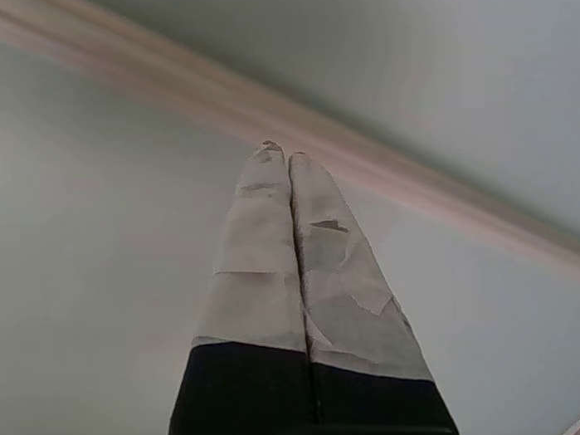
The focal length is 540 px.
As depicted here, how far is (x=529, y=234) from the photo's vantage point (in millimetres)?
446

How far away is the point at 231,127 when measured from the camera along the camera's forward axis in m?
0.353

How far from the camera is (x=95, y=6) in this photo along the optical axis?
298 millimetres

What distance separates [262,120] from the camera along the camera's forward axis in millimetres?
356

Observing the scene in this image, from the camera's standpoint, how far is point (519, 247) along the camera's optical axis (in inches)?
17.46

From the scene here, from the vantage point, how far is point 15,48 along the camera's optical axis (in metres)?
0.295

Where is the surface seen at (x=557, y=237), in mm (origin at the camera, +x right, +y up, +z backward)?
(219, -16, -467)

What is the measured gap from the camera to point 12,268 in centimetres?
37.4

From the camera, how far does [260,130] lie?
358 mm

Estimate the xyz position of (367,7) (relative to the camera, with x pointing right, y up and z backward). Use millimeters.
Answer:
(40, 109, -280)

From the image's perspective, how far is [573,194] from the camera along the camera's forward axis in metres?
0.429

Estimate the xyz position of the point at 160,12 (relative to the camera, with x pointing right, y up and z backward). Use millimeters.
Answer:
(-74, 118, -298)
